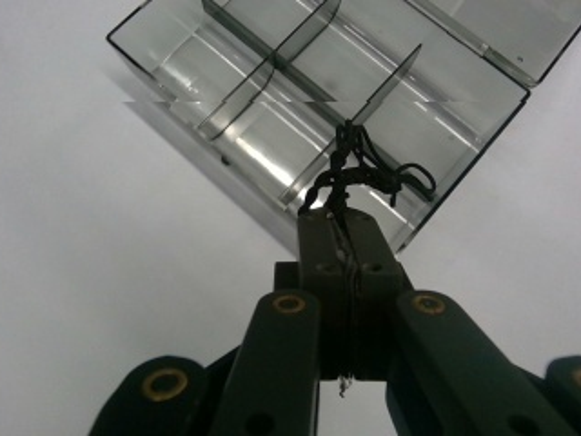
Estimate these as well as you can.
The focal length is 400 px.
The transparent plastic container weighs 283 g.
Depth estimate for the spot at pixel (206, 213), please. Reply in plain English.
Answer:
The range from the camera to the spot at pixel (206, 213) is 22.9 cm.
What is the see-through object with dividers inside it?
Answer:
It is a clear plastic compartment box.
What's the range from the camera to the spot at pixel (365, 97)? Reply in plain English.
Answer:
Relative to the camera, the spot at pixel (365, 97) sits at a depth of 23.7 cm.
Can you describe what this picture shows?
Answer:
A dark robotic gripper holds a black twisted cord over a clear plastic compartment box with its lid open on a pale surface.
Checking: how far is the spot at pixel (29, 404) from my camera right now? Reply in plain English.
Answer:
Along the camera's viewing axis, the spot at pixel (29, 404) is 21.2 cm out.
From the viewpoint of this shot, is the box at pixel (369, 109) under 10 cm away?
Answer:
no
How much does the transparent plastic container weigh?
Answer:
283 g
